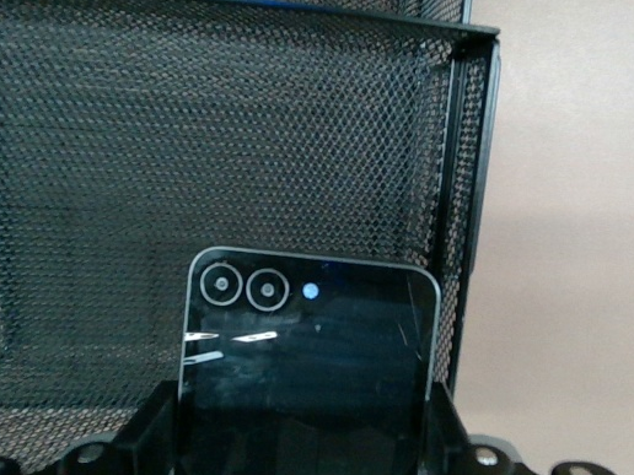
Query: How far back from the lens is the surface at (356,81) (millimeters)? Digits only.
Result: 296
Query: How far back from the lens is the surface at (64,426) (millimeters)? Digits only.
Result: 267
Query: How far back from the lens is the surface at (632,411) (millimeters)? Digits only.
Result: 366
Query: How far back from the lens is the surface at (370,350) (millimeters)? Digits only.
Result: 141
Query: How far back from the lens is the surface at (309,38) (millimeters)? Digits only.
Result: 289
